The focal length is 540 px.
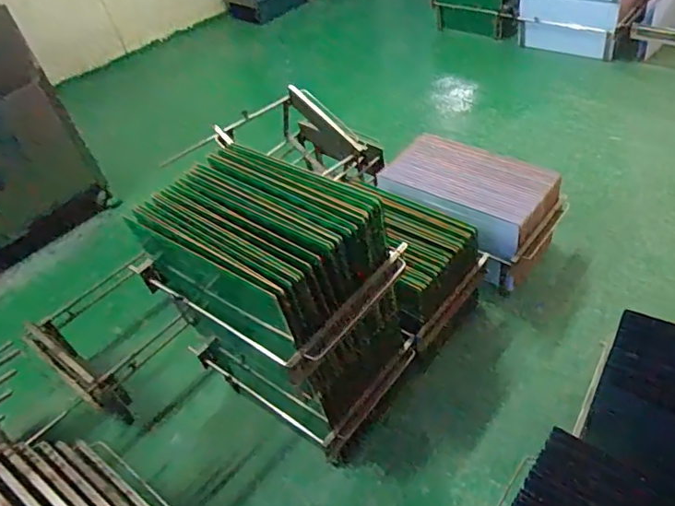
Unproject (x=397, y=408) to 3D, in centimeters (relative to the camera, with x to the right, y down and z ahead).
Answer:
(19.1, 48.9, 167.5)

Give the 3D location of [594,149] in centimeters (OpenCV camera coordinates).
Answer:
(122.4, -49.3, 246.1)

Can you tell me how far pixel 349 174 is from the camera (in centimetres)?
219.0

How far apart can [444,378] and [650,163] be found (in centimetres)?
144.4

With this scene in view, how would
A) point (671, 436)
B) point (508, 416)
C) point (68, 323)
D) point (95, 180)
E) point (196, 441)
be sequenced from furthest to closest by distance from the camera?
point (95, 180) → point (68, 323) → point (196, 441) → point (508, 416) → point (671, 436)

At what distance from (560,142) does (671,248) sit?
0.841 m

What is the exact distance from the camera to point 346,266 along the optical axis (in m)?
1.201

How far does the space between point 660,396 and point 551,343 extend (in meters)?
0.481

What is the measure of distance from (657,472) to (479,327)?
2.306 feet

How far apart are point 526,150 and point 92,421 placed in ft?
6.866

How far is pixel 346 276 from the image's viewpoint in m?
1.208

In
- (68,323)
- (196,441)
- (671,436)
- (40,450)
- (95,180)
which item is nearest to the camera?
(671,436)

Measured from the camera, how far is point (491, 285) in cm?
188.1

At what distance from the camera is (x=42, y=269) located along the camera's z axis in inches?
92.90

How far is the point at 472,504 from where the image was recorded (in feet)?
4.944

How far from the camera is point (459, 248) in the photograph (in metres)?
1.622

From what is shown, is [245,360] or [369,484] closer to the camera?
[369,484]

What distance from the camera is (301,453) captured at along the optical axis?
5.311ft

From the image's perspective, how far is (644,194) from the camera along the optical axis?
2.123 m

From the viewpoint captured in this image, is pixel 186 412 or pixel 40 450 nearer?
pixel 40 450

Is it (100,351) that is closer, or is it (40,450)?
(40,450)

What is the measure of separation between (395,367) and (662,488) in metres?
0.755

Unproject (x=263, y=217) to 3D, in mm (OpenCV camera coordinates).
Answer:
(-169, -81, 1272)
